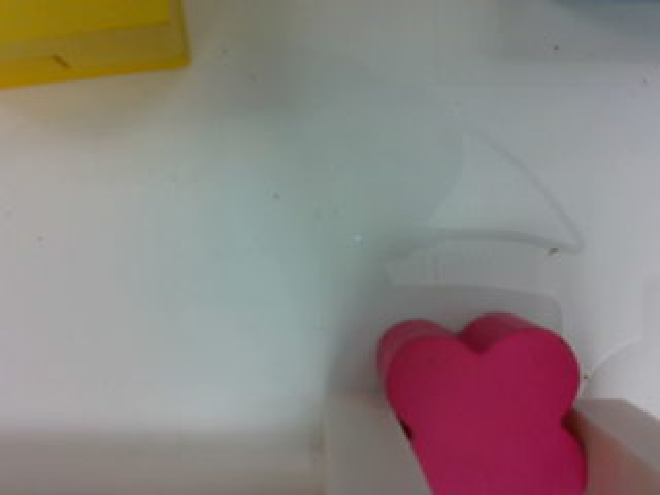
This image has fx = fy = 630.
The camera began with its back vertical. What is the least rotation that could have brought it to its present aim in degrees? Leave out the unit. 85
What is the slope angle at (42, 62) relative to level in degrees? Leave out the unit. 89
